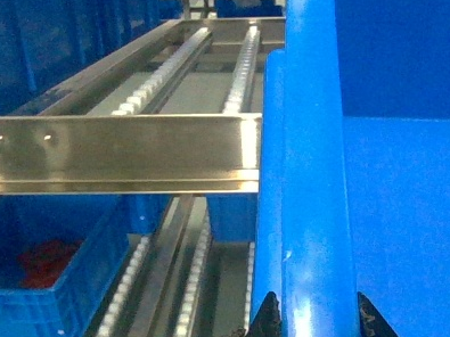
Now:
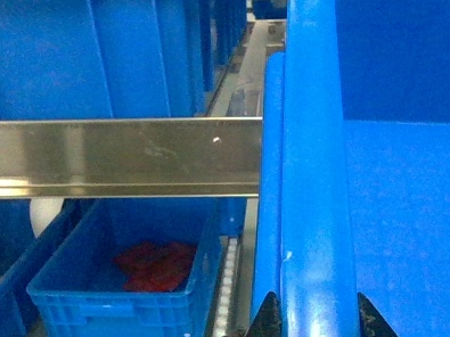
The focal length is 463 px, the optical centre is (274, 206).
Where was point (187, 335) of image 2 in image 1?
[61, 332]
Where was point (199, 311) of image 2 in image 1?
[80, 308]
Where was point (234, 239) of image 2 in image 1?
[146, 238]
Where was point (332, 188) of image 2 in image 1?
moved
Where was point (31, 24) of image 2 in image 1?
out of view
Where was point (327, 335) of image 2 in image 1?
moved
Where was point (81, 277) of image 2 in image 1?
out of view
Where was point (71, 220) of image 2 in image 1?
out of view
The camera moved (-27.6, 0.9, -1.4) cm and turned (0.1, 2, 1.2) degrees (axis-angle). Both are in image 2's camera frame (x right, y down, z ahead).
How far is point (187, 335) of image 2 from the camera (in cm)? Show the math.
Match in image 1: (61, 332)
Lens distortion: small
Corrected for the turn = (61, 332) rotated by (-0.1, -2, -1.2) degrees = (44, 340)
Parallax in x = 44 - 187 = -143 px
Pixels from centre = 44 - 274 = -230 px
Depth = (focal length * move right - pixels from centre * move ahead) / parallax = (463 * (-27.6) - (-230) * (-1.4)) / (-143) = (-12778.8 - 322) / (-143) = -13100.8 / (-143) = 91.6 cm
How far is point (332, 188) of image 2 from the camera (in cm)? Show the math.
Match in image 1: it moved, so can't triangulate
Estimated depth: about 10.4 cm
